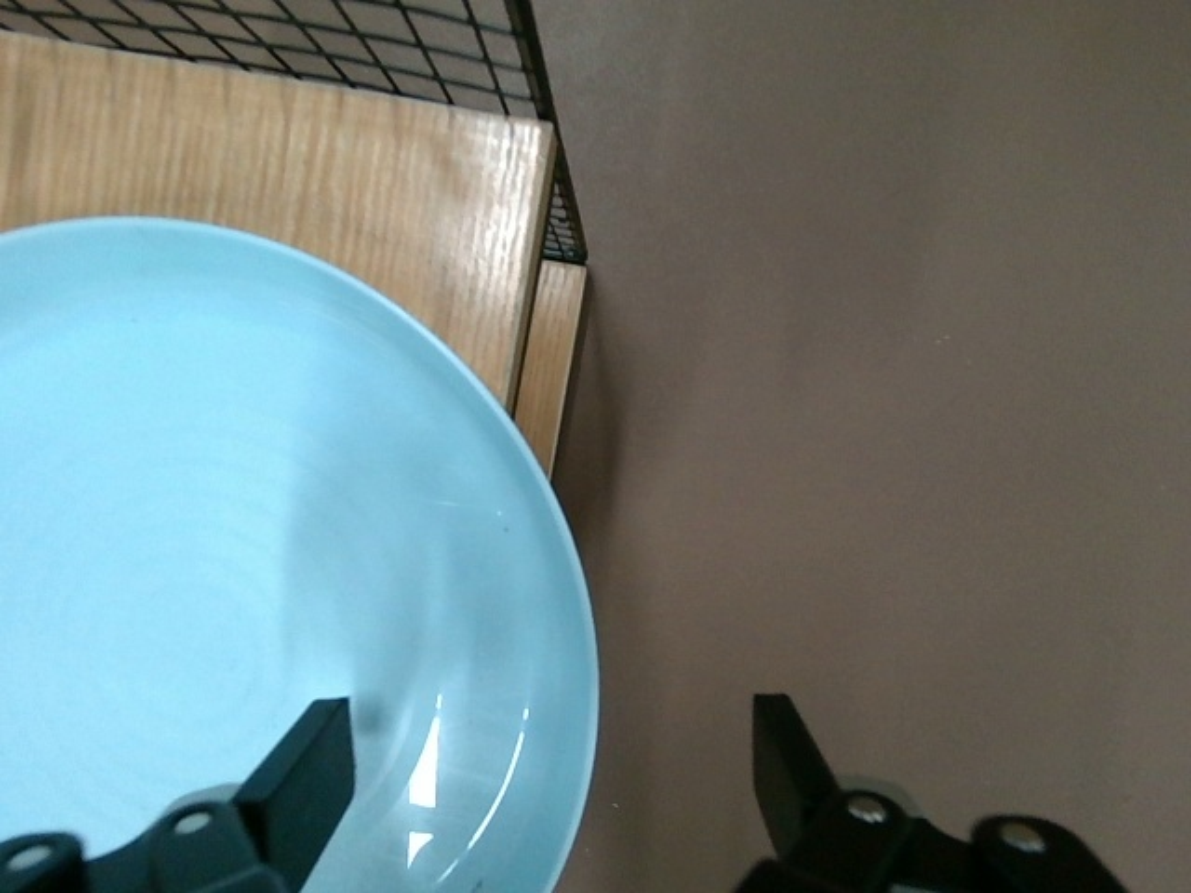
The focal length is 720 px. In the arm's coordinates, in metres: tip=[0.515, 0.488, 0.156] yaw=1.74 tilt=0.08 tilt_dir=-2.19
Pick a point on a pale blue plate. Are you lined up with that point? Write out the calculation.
Pale blue plate: pixel (270, 506)
Spot straight below the gripper: (552, 711)
Gap right in the picture ≈ -0.058 m
Gap up in the picture ≈ 0.049 m
Picture right, in the arm's axes = (cos(yaw), sin(yaw)) = (cos(1.74), sin(1.74)) = (-0.168, 0.986)
Picture up, in the arm's axes = (-sin(yaw), cos(yaw)) = (-0.986, -0.168)
Move = gap right × picture right + gap up × picture up = -0.058 × (-0.168, 0.986) + 0.049 × (-0.986, -0.168) = (-0.039, -0.065) m
New position = tip + move = (0.515, 0.488) + (-0.039, -0.065) = (0.476, 0.423) m
Distance to move = √((-0.039)² + (-0.065)²) = 0.076 m
Lined up (within 0.02 m)? 0.076 ≥ 0.02, so no
